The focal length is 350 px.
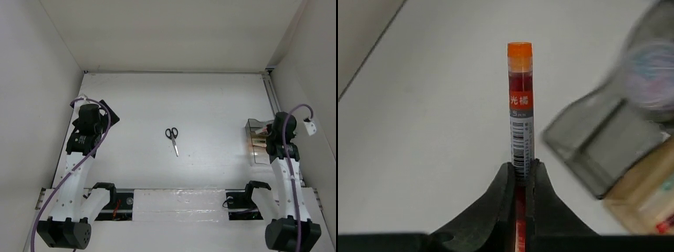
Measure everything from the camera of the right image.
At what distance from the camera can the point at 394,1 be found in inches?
22.30

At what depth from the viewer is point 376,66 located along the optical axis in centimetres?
56.2

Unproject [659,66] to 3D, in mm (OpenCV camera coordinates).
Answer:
(127, -50, 277)

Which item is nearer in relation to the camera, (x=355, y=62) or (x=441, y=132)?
(x=441, y=132)

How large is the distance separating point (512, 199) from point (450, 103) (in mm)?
370

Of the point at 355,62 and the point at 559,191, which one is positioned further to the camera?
the point at 355,62

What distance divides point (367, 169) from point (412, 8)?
251 mm

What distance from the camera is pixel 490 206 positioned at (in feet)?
0.315

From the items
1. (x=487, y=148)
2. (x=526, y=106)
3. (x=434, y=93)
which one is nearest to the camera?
(x=526, y=106)

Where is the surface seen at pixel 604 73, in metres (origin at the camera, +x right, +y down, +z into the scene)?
(0.103, -0.055, 0.356)

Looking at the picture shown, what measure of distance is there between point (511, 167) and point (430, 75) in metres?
0.382

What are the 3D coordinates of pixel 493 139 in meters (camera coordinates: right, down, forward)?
(-0.015, 0.016, 0.414)

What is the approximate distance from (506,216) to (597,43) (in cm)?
31.6

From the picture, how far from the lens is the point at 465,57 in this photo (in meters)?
0.464

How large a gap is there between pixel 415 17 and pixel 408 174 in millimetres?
237

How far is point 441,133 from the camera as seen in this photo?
458 mm

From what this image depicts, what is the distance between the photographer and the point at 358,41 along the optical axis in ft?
1.892

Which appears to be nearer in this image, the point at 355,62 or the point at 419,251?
the point at 419,251

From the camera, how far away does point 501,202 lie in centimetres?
9.8

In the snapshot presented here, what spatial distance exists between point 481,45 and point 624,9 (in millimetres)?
185

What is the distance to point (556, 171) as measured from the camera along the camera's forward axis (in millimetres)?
361

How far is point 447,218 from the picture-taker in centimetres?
42.5

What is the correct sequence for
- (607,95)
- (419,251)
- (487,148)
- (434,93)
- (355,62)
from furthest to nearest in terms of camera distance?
(355,62) → (434,93) → (487,148) → (607,95) → (419,251)
